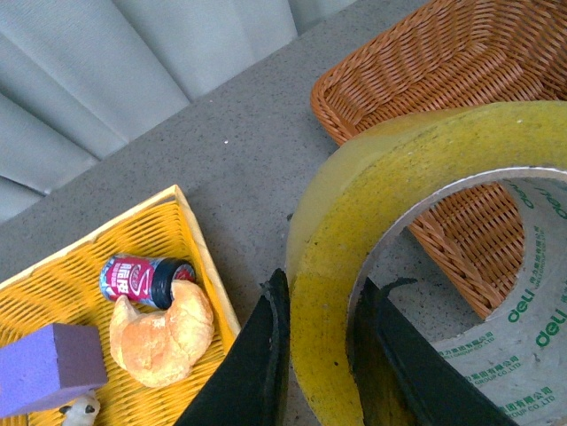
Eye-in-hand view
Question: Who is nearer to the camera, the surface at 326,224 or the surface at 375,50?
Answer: surface at 326,224

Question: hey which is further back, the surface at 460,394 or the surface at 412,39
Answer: surface at 412,39

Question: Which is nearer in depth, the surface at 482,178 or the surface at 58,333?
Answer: surface at 482,178

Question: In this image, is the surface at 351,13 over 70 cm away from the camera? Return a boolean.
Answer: false

